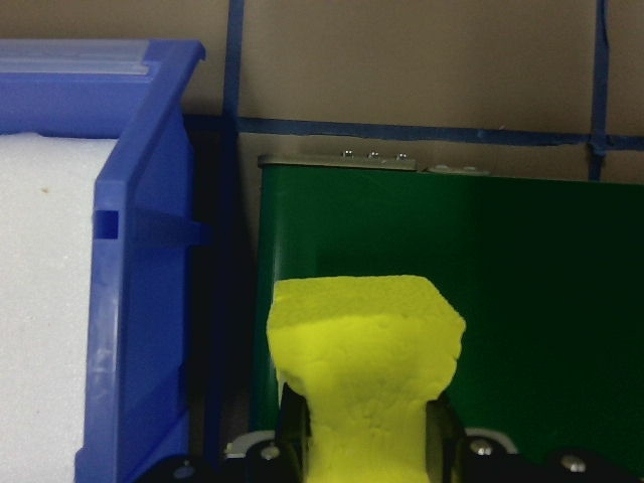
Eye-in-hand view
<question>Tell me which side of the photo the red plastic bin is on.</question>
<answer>The plastic bin is on the left side, but it is blue, not red.</answer>
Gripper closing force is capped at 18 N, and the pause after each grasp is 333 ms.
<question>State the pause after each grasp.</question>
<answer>333 ms</answer>
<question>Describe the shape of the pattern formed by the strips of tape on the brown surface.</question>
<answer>A rectangular grid</answer>
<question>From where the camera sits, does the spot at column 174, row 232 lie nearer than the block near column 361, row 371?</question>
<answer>No.</answer>
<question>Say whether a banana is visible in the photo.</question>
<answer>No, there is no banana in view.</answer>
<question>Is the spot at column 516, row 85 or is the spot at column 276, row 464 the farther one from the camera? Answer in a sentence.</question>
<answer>Of the spot at column 516, row 85 and the spot at column 276, row 464, the more distant from the viewpoint is the spot at column 516, row 85.</answer>
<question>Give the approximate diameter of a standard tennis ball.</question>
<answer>About 6.7 cm</answer>
